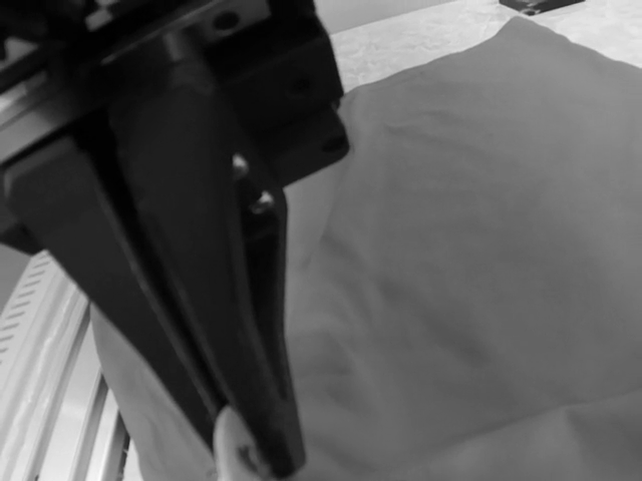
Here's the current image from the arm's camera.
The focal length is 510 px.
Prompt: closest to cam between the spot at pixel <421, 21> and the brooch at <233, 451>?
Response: brooch at <233, 451>

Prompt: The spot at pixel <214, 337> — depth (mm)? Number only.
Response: 90

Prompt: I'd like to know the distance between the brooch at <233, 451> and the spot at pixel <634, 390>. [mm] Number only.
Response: 155

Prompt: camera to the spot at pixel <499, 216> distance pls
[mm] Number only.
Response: 257

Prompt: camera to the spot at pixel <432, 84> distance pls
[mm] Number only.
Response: 392

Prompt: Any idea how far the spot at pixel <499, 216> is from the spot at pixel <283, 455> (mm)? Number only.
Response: 200

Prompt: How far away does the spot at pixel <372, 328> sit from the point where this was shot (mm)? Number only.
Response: 227

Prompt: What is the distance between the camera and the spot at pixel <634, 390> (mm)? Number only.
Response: 165

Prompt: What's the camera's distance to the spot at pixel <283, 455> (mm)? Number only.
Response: 93

